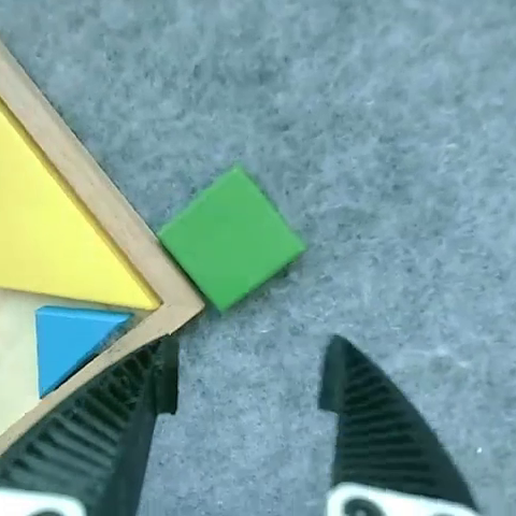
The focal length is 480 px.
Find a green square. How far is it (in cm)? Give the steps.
Pixel: (229, 238)
Edge pixels: (195, 198), (265, 281)
Apparent span = sqrt((265 - 195)**2 + (281 - 198)**2) = 109 px
True span ~ 3.6 cm
Distance = focal length * true span / apparent span = 480 * 3.6 / 109 = 15.9 cm
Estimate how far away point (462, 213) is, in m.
0.153
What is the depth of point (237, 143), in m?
0.161
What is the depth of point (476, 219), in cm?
15.3
